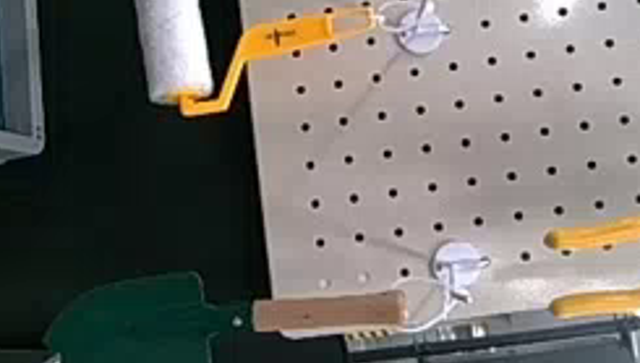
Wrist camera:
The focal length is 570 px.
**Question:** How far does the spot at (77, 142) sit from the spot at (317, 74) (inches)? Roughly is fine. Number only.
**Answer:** 8

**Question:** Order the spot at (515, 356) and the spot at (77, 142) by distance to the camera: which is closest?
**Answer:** spot at (77, 142)

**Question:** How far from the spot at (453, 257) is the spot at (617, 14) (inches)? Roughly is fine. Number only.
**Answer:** 9

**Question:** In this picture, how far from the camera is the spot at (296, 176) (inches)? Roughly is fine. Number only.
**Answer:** 17

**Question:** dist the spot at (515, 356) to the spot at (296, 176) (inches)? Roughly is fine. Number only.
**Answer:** 75

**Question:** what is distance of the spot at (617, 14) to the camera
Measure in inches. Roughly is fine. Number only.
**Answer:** 16

